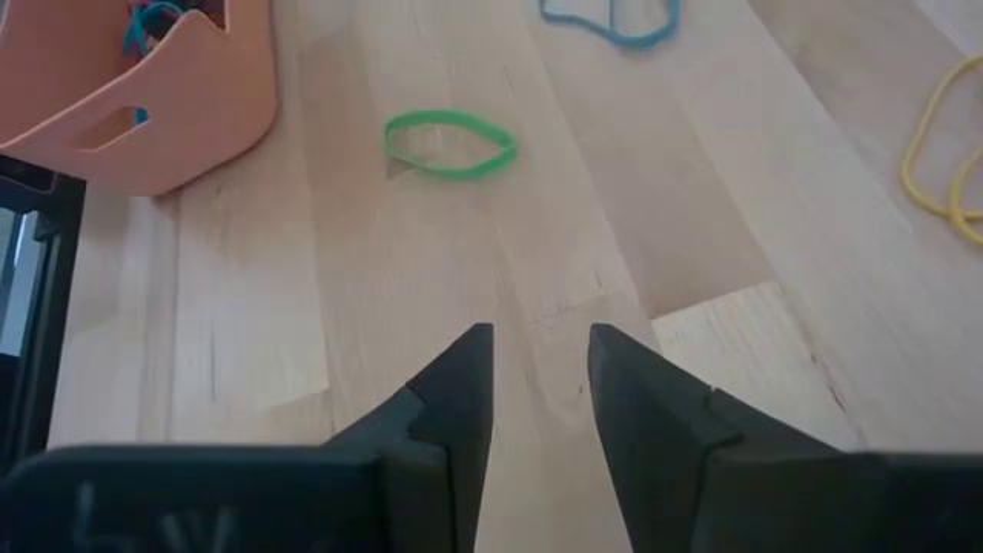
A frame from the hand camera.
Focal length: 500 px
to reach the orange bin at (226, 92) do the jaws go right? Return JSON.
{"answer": false}
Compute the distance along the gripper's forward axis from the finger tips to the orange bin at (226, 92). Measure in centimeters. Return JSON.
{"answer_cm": 18.3}
